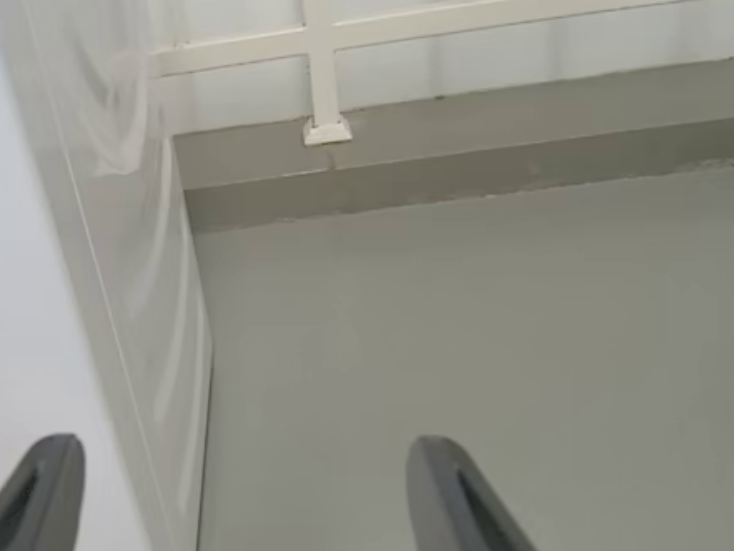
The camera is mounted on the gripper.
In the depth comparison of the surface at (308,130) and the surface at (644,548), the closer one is the surface at (644,548).
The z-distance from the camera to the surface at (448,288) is forty-three inches.
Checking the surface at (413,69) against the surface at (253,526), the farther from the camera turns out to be the surface at (413,69).
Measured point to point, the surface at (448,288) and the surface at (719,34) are thirty-one inches apart.
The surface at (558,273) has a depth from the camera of forty-three inches.
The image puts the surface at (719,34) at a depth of sixty-one inches.
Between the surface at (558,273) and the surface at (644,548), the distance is eighteen inches.
